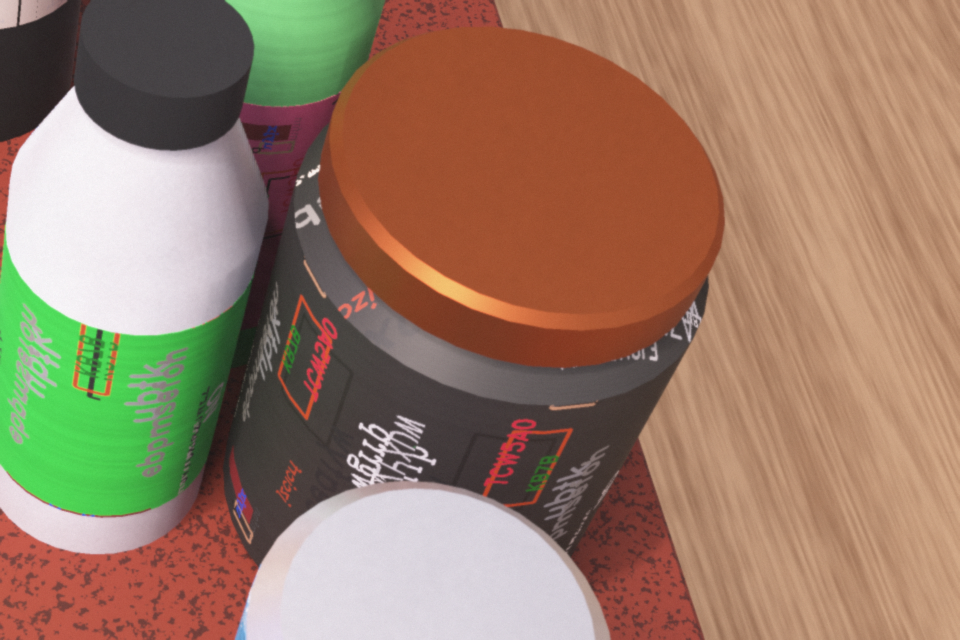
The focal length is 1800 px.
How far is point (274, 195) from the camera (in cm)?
39.1
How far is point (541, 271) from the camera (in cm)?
32.2
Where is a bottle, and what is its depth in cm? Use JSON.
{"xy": [127, 275], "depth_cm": 32.6}
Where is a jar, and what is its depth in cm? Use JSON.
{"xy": [475, 285], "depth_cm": 31.6}
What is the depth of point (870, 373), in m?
1.420
